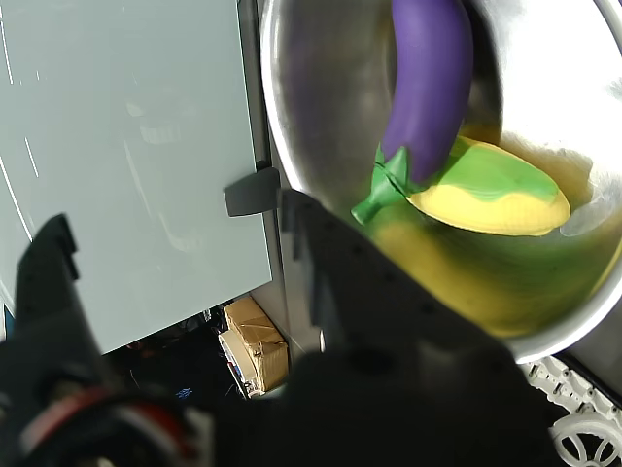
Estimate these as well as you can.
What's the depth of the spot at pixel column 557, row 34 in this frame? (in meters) around 0.158 meters
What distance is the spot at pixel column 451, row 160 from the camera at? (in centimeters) around 21.5 centimeters
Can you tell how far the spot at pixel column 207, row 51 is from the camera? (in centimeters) around 40.0 centimeters
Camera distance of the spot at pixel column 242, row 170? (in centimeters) around 49.5 centimeters
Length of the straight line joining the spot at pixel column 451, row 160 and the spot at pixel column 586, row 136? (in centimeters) around 8.2 centimeters
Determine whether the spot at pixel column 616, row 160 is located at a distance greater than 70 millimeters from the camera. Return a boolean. true
